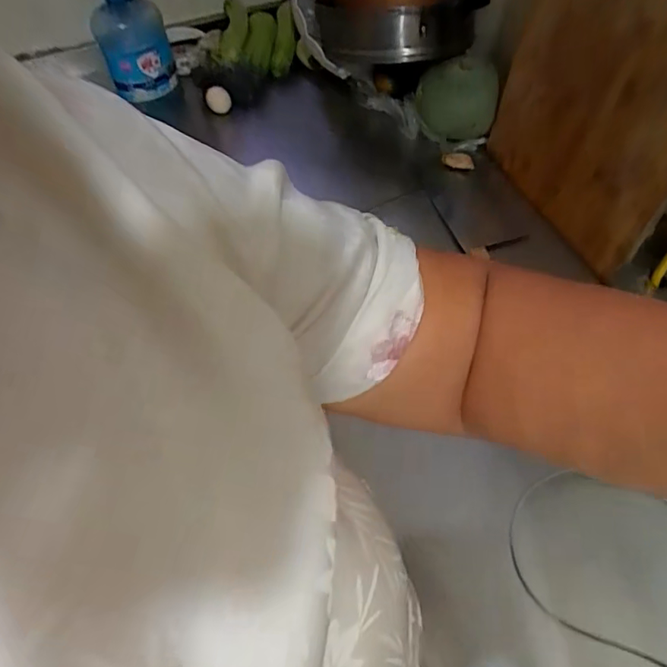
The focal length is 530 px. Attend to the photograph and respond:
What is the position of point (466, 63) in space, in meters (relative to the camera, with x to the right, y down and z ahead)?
(0.224, -0.455, 0.835)

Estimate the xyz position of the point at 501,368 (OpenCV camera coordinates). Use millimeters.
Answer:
(71, 14, 215)

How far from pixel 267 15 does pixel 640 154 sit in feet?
2.458

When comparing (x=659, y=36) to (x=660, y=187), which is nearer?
(x=659, y=36)

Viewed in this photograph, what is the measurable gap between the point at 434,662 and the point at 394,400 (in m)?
0.390

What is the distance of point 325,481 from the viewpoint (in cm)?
16.0

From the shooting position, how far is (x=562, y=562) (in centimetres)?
53.5

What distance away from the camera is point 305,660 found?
15.4 cm

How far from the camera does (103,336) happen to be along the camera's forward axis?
0.143 meters

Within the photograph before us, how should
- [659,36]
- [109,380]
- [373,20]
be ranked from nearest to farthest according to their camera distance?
[109,380] < [659,36] < [373,20]

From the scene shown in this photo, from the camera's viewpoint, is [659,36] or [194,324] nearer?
[194,324]

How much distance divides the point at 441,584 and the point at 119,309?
50.9cm

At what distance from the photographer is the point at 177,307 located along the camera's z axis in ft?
0.486

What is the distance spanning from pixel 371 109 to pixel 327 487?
899 millimetres

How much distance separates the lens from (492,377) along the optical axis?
0.720ft

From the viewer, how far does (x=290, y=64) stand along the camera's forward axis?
1013 mm

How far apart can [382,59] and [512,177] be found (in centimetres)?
27.6

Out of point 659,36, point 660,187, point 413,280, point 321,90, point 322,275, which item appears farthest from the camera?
point 321,90

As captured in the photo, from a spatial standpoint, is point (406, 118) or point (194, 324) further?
point (406, 118)

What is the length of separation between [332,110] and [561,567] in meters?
0.855

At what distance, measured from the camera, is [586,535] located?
538 mm

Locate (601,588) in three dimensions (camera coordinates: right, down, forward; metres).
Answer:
(0.270, 0.255, 0.517)

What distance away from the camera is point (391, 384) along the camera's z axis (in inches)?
9.55
